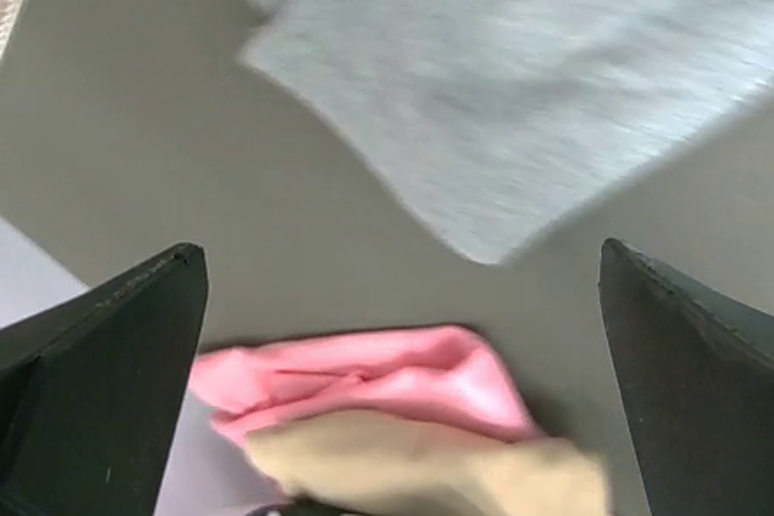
The pink cloth at (438, 373) lies ahead of the gripper tips, along the gripper axis, by 1.9 in.
From the hand's current position, the pink cloth at (438, 373) is to the right.
